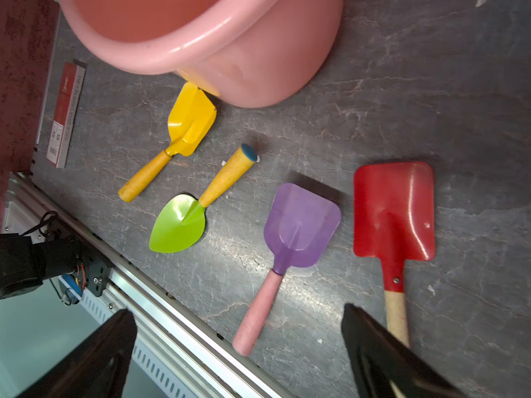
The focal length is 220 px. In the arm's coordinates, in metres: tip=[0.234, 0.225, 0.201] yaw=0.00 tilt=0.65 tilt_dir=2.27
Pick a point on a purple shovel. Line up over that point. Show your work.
Purple shovel: at (303, 221)
Going straight down, the gripper lands at: (306, 244)
Error right in the image ≈ -0.003 m
Error up in the image ≈ 0.024 m
Image right, in the arm's axes = (cos(yaw), sin(yaw)) = (cos(0.00), sin(0.00)) = (1.000, 0.000)
Image up, in the arm's axes = (-sin(yaw), cos(yaw)) = (0.000, 1.000)
Move = error right · image right + error up · image up = -0.003 · (1.000, 0.000) + 0.024 · (0.000, 1.000) = (-0.003, 0.024) m
New position = tip + move = (0.234, 0.225) + (-0.003, 0.024) = (0.231, 0.249) m
Distance to move = √((-0.003)² + 0.024²) = 0.024 m
Lined up before the move (within 0.02 m)? 0.024 ≥ 0.02, so no
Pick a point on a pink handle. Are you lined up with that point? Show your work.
Pink handle: at (256, 315)
Going straight down, the gripper lands at: (306, 244)
Error right in the image ≈ -0.054 m
Error up in the image ≈ -0.082 m
Image right, in the arm's axes = (cos(yaw), sin(yaw)) = (cos(0.00), sin(0.00)) = (1.000, 0.000)
Image up, in the arm's axes = (-sin(yaw), cos(yaw)) = (0.000, 1.000)
Move = error right · image right + error up · image up = -0.054 · (1.000, 0.000) + (-0.082) · (0.000, 1.000) = (-0.054, -0.082) m
New position = tip + move = (0.234, 0.225) + (-0.054, -0.082) = (0.180, 0.143) m
Distance to move = √((-0.054)² + (-0.082)²) = 0.098 m
Lined up (within 0.02 m)? 0.098 ≥ 0.02, so no
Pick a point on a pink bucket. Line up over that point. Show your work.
Pink bucket: at (250, 48)
Going straight down, the gripper lands at: (306, 244)
Error right in the image ≈ -0.016 m
Error up in the image ≈ 0.142 m
Image right, in the arm's axes = (cos(yaw), sin(yaw)) = (cos(0.00), sin(0.00)) = (1.000, 0.000)
Image up, in the arm's axes = (-sin(yaw), cos(yaw)) = (0.000, 1.000)
Move = error right · image right + error up · image up = -0.016 · (1.000, 0.000) + 0.142 · (0.000, 1.000) = (-0.016, 0.142) m
New position = tip + move = (0.234, 0.225) + (-0.016, 0.142) = (0.218, 0.367) m
Distance to move = √((-0.016)² + 0.142²) = 0.143 m
Lined up before the move (within 0.02 m)? 0.143 ≥ 0.02, so no
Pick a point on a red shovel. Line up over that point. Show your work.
Red shovel: at (393, 201)
Going straight down, the gripper lands at: (306, 244)
Error right in the image ≈ 0.084 m
Error up in the image ≈ 0.048 m
Image right, in the arm's axes = (cos(yaw), sin(yaw)) = (cos(0.00), sin(0.00)) = (1.000, 0.000)
Image up, in the arm's axes = (-sin(yaw), cos(yaw)) = (0.000, 1.000)
Move = error right · image right + error up · image up = 0.084 · (1.000, 0.000) + 0.048 · (0.000, 1.000) = (0.084, 0.048) m
New position = tip + move = (0.234, 0.225) + (0.084, 0.048) = (0.318, 0.273) m
Distance to move = √(0.084² + 0.048²) = 0.097 m
Lined up before the move (within 0.02 m)? 0.097 ≥ 0.02, so no
